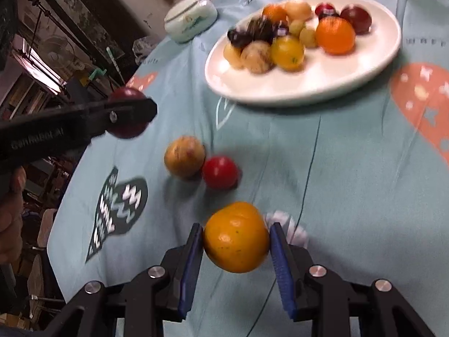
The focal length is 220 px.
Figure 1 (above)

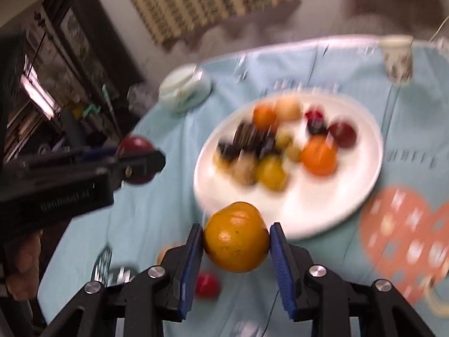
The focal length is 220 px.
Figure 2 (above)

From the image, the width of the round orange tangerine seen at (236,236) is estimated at 1.3 inches.
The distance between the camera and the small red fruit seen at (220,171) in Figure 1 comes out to 7.6 inches.
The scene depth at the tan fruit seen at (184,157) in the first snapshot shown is 8.4 inches.
